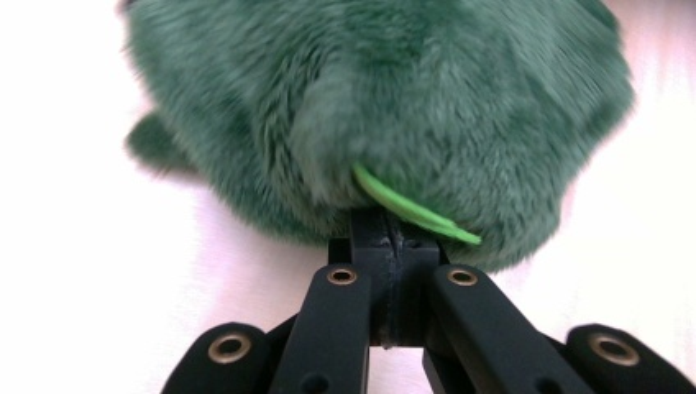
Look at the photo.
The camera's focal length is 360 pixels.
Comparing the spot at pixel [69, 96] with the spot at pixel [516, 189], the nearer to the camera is the spot at pixel [516, 189].
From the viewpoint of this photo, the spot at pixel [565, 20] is 8.9 centimeters away.
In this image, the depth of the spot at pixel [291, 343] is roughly 5.5 centimeters.
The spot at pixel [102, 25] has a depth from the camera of 14.9 centimeters.
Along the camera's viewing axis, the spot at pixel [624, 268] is 14.4 centimeters out.
